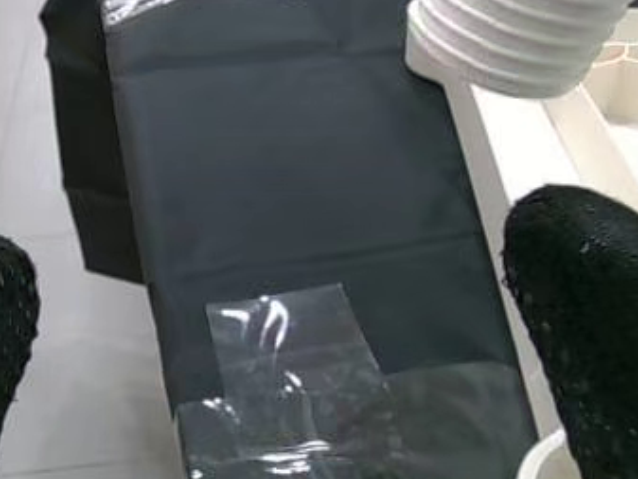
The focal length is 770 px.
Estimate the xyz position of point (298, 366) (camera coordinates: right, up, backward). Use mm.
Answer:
(-8, -45, -276)

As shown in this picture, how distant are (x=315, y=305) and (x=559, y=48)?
0.143 m

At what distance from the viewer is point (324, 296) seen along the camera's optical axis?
1.000 ft

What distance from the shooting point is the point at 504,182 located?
13.17 inches

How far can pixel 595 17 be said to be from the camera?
0.188 meters

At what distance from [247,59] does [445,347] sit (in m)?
0.248

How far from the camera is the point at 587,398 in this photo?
0.087m

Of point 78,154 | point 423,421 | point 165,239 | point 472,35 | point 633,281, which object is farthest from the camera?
point 78,154

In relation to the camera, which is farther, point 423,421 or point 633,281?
point 423,421

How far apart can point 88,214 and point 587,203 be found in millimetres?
814

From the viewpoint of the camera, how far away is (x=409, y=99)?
17.02 inches

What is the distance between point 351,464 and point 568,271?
0.557 ft

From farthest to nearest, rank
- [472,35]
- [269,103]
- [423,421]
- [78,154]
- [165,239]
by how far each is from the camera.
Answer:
[78,154]
[269,103]
[165,239]
[423,421]
[472,35]

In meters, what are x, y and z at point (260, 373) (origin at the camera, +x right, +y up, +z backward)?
(-0.021, -0.047, -0.272)

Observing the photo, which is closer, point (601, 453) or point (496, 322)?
point (601, 453)

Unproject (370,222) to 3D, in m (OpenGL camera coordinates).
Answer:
(0.021, 0.008, -0.343)

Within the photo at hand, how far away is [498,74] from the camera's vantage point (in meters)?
0.197

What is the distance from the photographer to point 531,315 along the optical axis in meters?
0.102

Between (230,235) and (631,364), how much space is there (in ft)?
0.855

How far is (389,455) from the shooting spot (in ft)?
0.820

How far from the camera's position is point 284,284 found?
309 millimetres

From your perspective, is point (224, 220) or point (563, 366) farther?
point (224, 220)

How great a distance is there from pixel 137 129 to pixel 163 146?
0.024 meters
